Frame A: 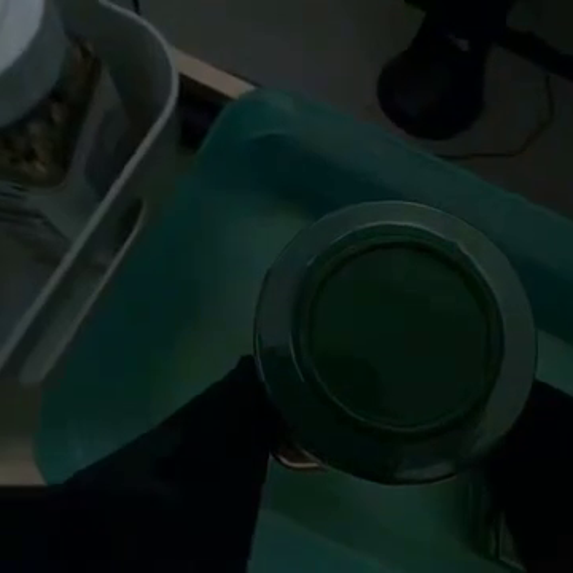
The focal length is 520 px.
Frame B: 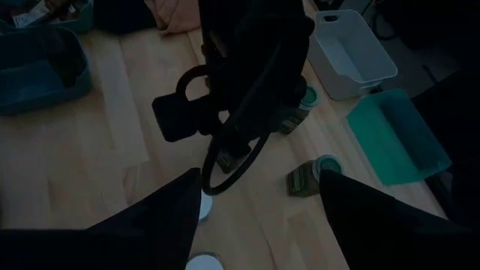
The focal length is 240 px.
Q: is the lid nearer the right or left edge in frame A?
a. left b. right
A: b
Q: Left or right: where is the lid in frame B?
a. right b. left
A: a
